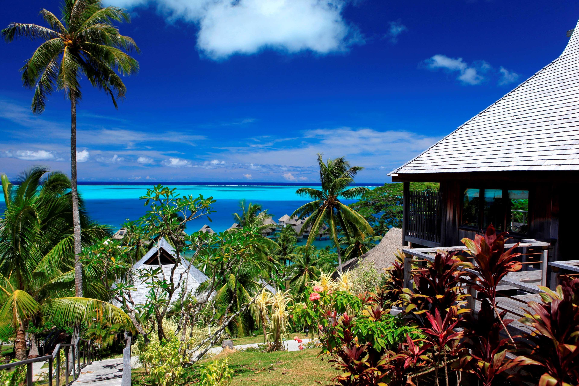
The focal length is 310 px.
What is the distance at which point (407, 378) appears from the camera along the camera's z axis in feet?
15.6

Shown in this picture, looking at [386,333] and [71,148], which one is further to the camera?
[71,148]

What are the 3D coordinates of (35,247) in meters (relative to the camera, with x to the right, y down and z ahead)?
(-9.61, 2.05, 11.84)

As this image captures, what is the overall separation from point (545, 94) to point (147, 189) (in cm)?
1024

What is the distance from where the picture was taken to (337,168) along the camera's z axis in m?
23.4

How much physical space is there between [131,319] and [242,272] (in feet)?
46.6

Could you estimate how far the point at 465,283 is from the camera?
4703 mm

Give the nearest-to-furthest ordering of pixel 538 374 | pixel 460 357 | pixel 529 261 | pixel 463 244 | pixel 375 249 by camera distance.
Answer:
pixel 538 374 → pixel 460 357 → pixel 529 261 → pixel 463 244 → pixel 375 249

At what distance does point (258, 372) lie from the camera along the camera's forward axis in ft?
25.7

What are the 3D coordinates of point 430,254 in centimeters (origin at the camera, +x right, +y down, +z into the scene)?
(265, 115, 588)

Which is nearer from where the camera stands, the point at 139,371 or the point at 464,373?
the point at 464,373

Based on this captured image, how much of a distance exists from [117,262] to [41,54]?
10.2m

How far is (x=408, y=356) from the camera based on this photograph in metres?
4.27

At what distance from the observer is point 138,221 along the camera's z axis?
7.21 m

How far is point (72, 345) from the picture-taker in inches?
308

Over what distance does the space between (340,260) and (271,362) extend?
16194mm

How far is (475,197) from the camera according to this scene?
842 centimetres

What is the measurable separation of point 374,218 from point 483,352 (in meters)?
28.0

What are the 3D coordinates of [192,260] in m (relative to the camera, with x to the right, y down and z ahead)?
(-2.06, 1.44, 6.63)

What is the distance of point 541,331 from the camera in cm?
316

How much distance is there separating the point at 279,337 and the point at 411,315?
7.95 m

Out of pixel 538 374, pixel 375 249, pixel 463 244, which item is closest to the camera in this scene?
pixel 538 374
